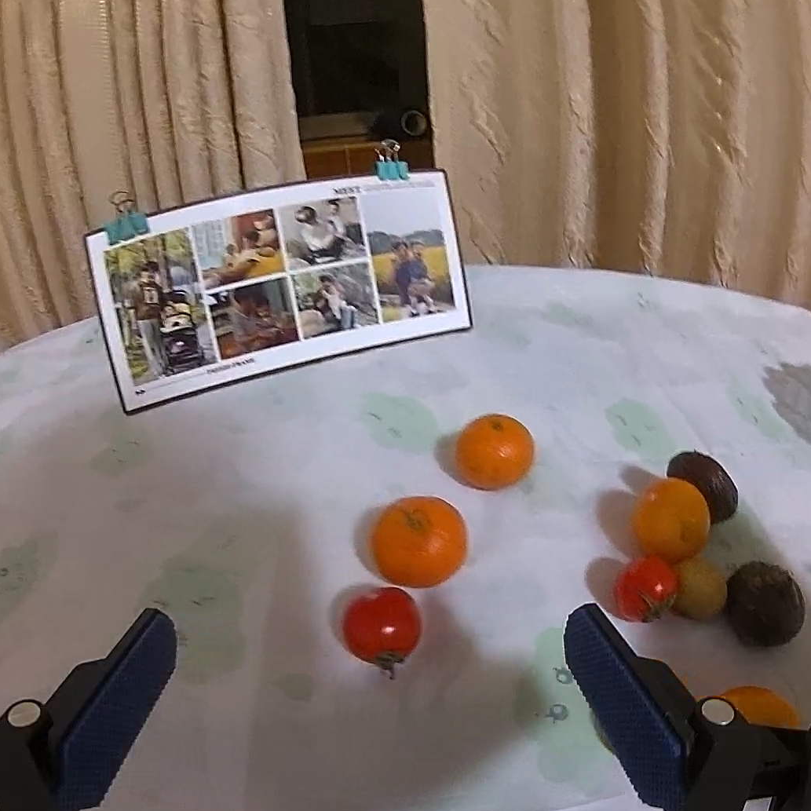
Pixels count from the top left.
**Would pulling the red tomato at column 382, row 626 toward the yellowish fruit at column 702, row 587 mean dragging it to the right in the image?**
Yes.

**Horizontally in the camera view, the space between the red tomato at column 382, row 626 and the yellowish fruit at column 702, row 587 lies on which side of the red tomato at column 382, row 626, right or left?**
Right.

